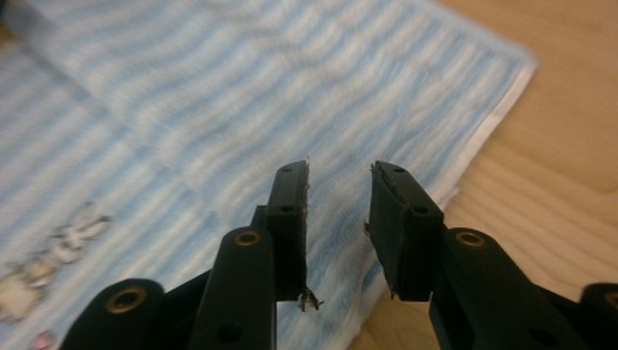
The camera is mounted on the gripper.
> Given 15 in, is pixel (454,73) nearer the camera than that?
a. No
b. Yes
b
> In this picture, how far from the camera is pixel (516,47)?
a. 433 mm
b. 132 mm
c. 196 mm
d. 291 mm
c
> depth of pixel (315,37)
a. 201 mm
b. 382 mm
a
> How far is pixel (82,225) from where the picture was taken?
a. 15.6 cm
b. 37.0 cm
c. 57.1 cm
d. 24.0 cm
a
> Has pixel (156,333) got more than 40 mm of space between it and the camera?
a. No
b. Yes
b
